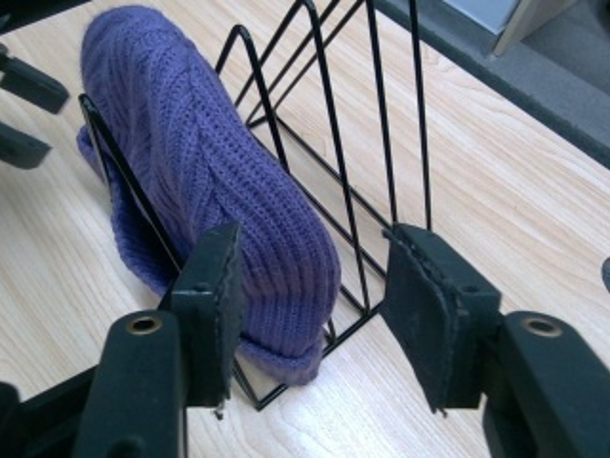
**Find the distance between the spot at pixel (x=2, y=294) and the camera. Measure in cm. Answer in JSON.**
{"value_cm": 27.2}

**Give me the range from the camera to the spot at pixel (x=18, y=268). Measure in cm. Answer in JSON.**
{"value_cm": 28.3}

**What's the 3D distance the spot at pixel (x=162, y=119) to the spot at pixel (x=18, y=268)? Measure in cm. Answer in JSON.**
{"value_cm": 21.9}

**Estimate the real-world distance between the spot at pixel (x=37, y=342) and the spot at pixel (x=243, y=430). Measure in cm. Answer in JSON.**
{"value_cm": 14.6}

**Which lies at a shorter distance from the camera: the spot at pixel (x=243, y=430) or the spot at pixel (x=162, y=119)? Answer in JSON.**
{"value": "spot at pixel (x=162, y=119)"}

